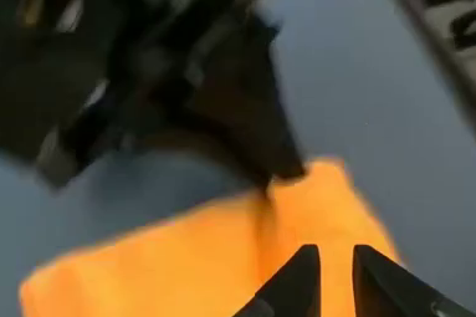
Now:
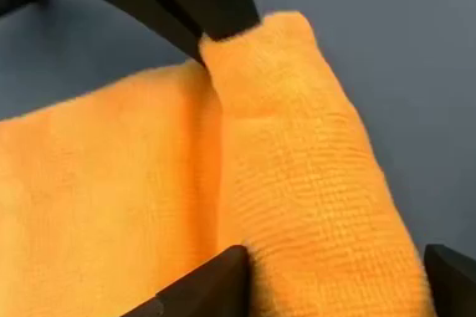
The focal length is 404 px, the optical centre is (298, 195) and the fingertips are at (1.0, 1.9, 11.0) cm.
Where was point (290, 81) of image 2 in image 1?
[332, 206]
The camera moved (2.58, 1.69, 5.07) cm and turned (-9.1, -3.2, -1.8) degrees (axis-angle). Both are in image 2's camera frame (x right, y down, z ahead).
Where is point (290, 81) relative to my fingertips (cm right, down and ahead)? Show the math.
Same point in image 1: (332, 206)
Lens distortion: small
Without the rotation = (332, 206) rotated by (9.1, 3.2, 1.8) degrees = (356, 143)
Disparity in x = 356 - 290 = 66 px
Pixels from centre = 356 - 298 = 58 px
Depth = (focal length * move right - pixels from centre * move ahead) / disparity = (404 * 2.58 - 58 * 5.07) / 66 = (1042.32 - 294.06) / 66 = 748.26 / 66 = 11.3 cm
Right of the camera = (x - centre x) * depth / focal length = (290 - 298) * 11.3 / 404 = -0.2 cm
Down from the camera = (y - centre y) * depth / focal length = (81 - 195) * 11.3 / 404 = -3.2 cm
From the fingertips = (right, down, depth) - fingertips = (-0.2, -3.2, 11.3) - (1.0, 1.9, 11.0) = (-1.2, -5.1, 0.3) cm
Would the fingertips close on that exact spot? no
